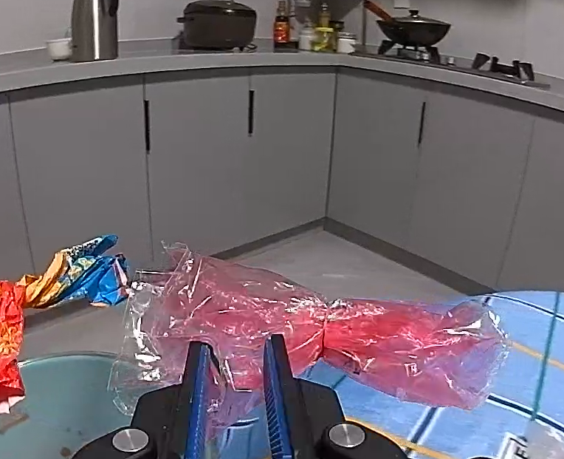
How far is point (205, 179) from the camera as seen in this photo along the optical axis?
1.50m

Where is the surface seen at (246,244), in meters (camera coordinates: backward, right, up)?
(-1.753, -0.135, -0.057)

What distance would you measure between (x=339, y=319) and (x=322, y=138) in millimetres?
1742

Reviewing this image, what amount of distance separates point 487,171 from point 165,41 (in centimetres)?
138.3

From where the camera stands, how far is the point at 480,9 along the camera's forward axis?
1742 mm

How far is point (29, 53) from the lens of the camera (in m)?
1.40

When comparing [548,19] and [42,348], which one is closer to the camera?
[42,348]

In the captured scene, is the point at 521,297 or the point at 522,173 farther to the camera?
the point at 522,173

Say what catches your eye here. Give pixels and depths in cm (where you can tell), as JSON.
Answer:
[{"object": "label", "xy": [515, 453], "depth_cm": 26.4}, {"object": "crinkled pink-red transparent plastic bag", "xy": [310, 338]}]

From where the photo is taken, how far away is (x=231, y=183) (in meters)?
1.58

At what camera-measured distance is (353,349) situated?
13.6cm

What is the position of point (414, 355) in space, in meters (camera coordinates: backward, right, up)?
(-0.135, 0.042, -0.039)

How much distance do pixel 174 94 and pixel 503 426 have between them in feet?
4.10

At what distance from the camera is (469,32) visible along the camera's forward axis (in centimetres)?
181.2

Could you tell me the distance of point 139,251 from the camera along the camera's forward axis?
140.9 centimetres

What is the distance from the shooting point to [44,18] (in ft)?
4.59

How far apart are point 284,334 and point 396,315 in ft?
0.12

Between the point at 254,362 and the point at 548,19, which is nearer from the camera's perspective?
the point at 254,362
